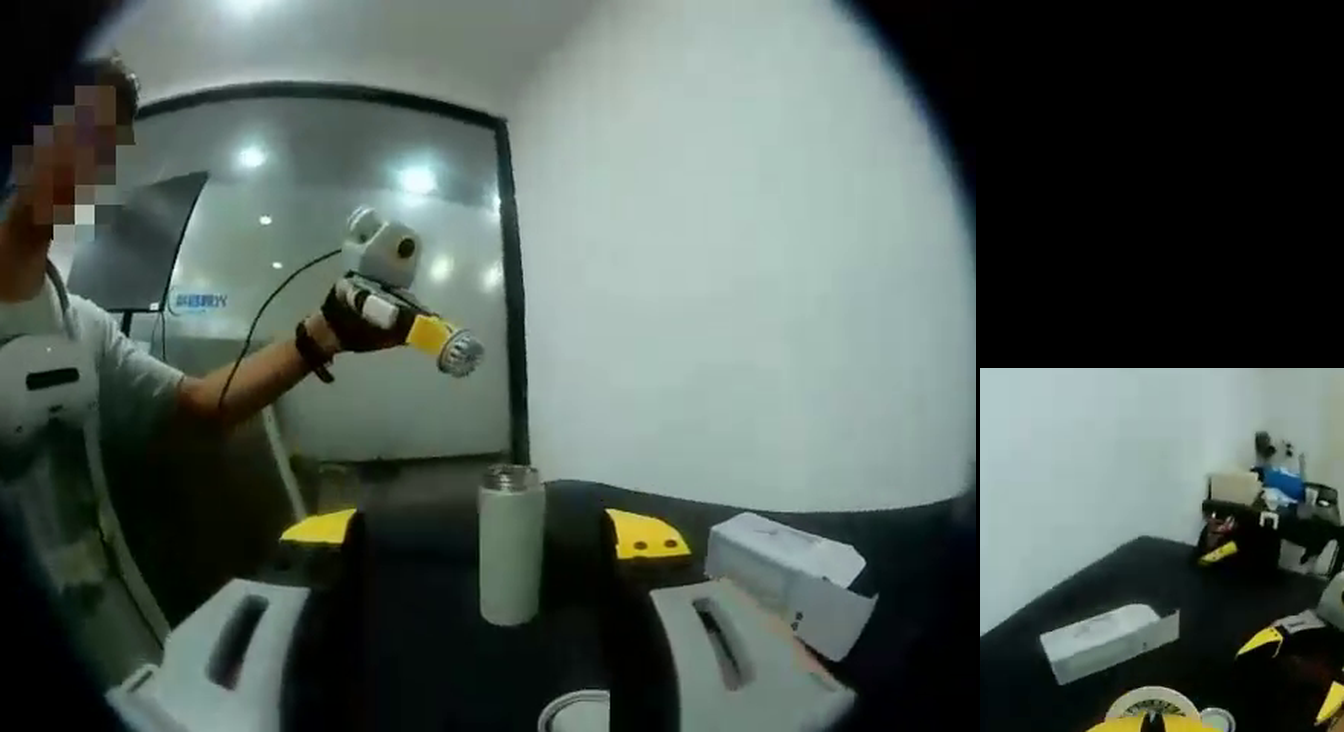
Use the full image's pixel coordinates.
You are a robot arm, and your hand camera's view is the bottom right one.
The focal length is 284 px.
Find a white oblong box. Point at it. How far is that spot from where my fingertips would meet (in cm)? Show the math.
Where the fingertips would meet: pixel (1137, 698), depth ≈ 12.4 cm
White oblong box: pixel (1108, 641), depth ≈ 45.6 cm
Ahead = object depth − fingertip depth = 45.6 − 12.4 = 33.2 cm
Right of the fingertips ≈ -5.3 cm
Down from the fingertips ≈ 3.5 cm
Distance = √(ahead² + right² + down²) = √(33.2² + (-5.3)² + 3.5²) = 33.8 cm
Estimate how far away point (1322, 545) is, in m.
1.06
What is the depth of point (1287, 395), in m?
1.62
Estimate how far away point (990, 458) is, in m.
0.48
